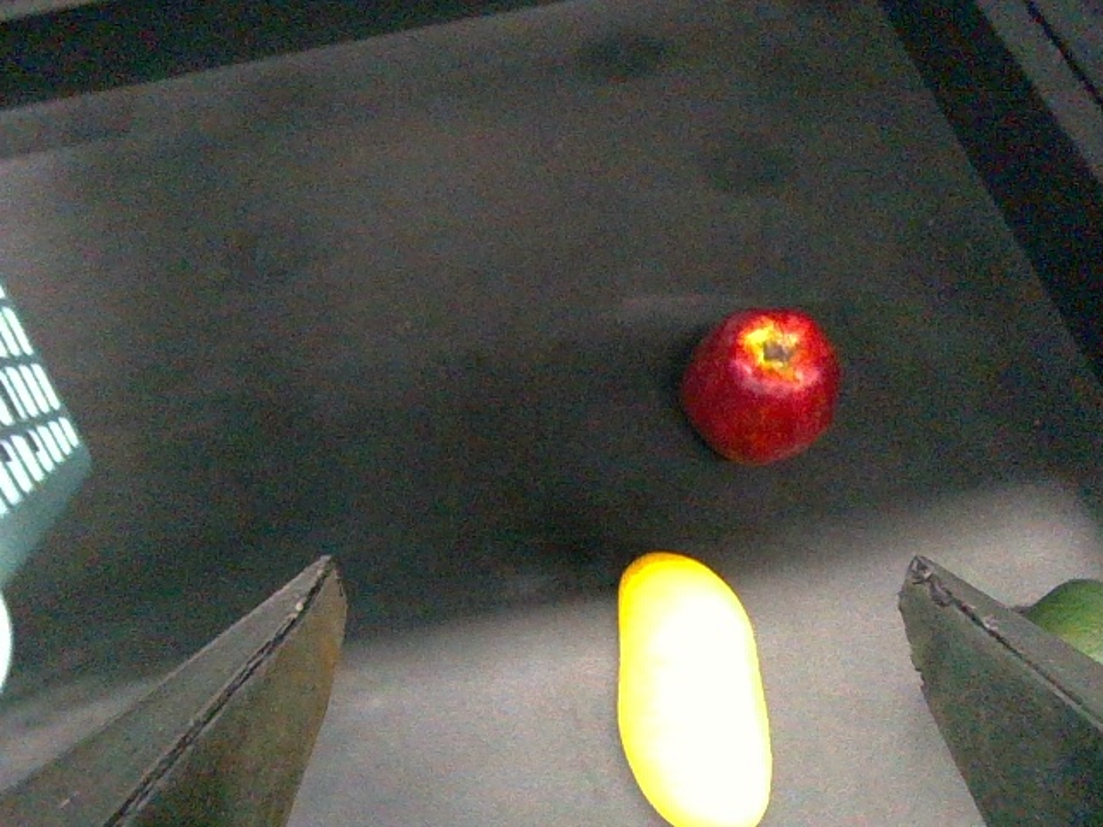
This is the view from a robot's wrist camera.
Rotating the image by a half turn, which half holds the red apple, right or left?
left
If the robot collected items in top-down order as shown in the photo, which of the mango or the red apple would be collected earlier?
the red apple
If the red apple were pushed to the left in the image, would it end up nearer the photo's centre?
yes
